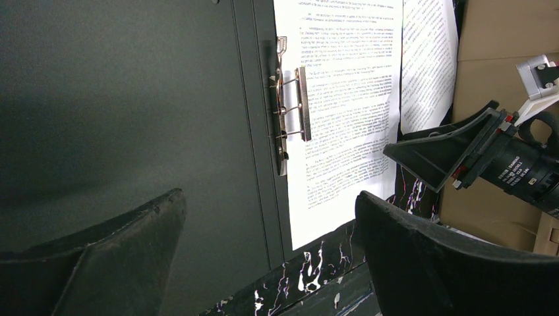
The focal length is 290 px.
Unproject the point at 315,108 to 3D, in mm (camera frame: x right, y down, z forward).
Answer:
(44, -55, 304)

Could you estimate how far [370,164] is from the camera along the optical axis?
1.270 feet

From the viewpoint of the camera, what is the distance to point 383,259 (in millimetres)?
111

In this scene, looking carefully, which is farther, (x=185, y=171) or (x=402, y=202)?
(x=402, y=202)

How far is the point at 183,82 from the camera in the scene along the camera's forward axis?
21.7 cm

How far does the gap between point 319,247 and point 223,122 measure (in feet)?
0.682

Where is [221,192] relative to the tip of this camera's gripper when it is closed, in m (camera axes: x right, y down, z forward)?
(-0.045, 0.011, 0.107)

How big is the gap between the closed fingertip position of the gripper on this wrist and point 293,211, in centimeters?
17.2

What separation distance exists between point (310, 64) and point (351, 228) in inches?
9.02

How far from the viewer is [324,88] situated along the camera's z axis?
1.006 ft

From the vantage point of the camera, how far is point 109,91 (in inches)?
7.45

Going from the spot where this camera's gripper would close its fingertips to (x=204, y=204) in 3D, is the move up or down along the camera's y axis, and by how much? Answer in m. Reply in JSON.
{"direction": "down", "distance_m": 0.020}

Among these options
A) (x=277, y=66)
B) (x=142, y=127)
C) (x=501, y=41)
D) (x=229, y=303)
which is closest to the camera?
(x=142, y=127)

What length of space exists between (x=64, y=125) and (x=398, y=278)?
0.203 m

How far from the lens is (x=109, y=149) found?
19.6cm

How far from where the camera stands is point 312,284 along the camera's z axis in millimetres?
365

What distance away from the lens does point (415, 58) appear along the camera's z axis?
0.408 metres

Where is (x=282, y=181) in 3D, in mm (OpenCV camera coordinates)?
(8, 21, 297)

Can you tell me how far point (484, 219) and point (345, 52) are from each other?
396mm

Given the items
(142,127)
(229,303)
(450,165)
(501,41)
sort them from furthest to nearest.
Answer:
(501,41) > (450,165) > (229,303) > (142,127)

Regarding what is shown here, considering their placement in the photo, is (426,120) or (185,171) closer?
(185,171)

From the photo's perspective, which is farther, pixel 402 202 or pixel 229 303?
pixel 402 202

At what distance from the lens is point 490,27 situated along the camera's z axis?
1.425 feet

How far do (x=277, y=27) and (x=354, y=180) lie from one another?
0.211 metres

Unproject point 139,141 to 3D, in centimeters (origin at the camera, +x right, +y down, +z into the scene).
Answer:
(-9.8, -1.4, 20.7)

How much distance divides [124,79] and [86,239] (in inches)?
5.70

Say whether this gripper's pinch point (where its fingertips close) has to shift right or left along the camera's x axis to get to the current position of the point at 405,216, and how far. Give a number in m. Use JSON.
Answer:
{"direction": "right", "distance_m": 0.050}
